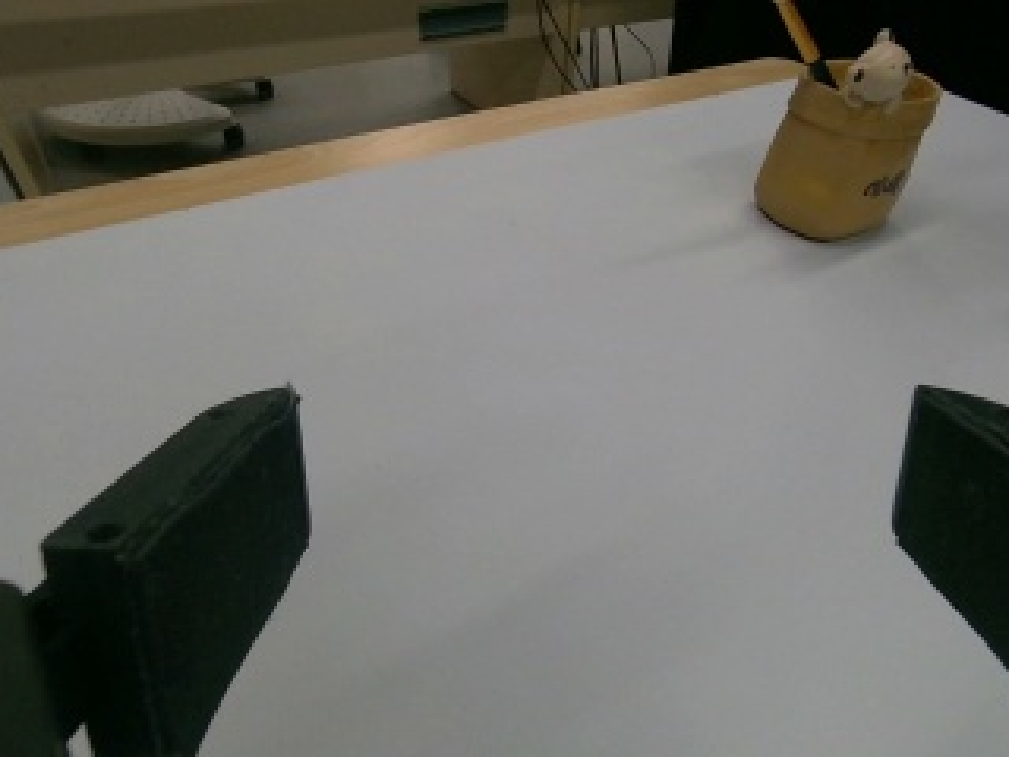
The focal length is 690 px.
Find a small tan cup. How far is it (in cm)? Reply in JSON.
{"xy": [834, 175], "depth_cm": 35.8}
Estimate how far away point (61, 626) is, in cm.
6.2
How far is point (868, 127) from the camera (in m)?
0.339
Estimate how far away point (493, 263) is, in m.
0.351
